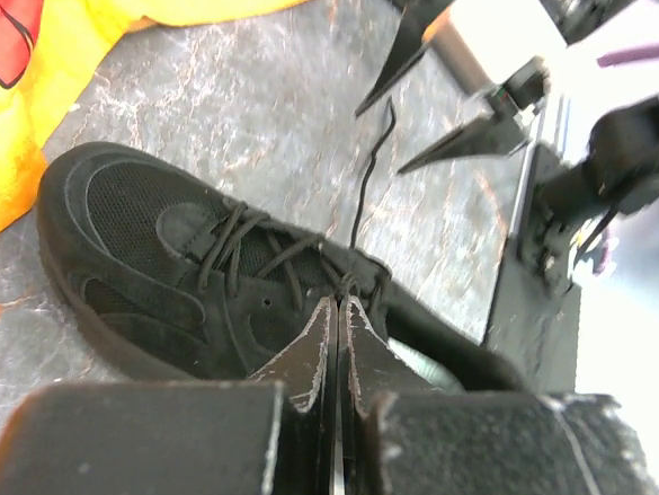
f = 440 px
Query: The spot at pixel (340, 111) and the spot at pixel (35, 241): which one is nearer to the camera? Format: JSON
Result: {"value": "spot at pixel (35, 241)"}
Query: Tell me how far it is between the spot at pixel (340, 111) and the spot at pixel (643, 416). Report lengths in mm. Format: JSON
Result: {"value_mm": 443}
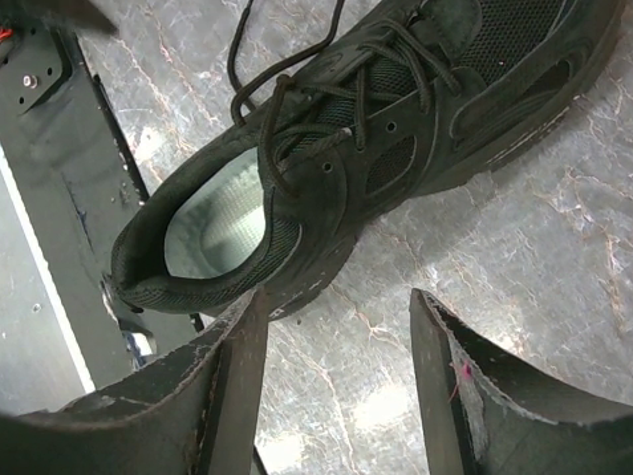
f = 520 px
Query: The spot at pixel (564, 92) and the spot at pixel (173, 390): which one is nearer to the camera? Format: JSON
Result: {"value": "spot at pixel (173, 390)"}
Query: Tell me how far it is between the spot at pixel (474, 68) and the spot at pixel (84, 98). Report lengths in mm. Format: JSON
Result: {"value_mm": 326}
